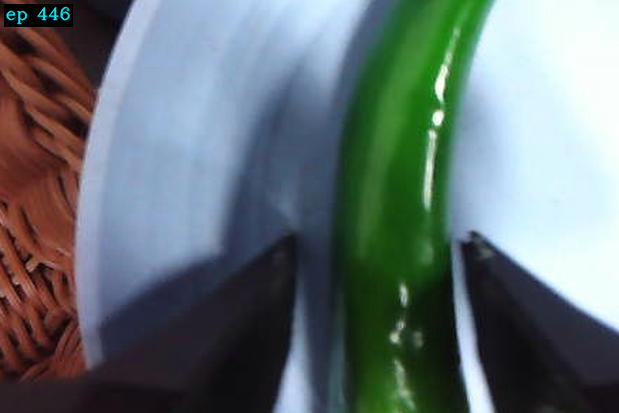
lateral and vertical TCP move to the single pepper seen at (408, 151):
right by 0.5 cm, up by 2.4 cm
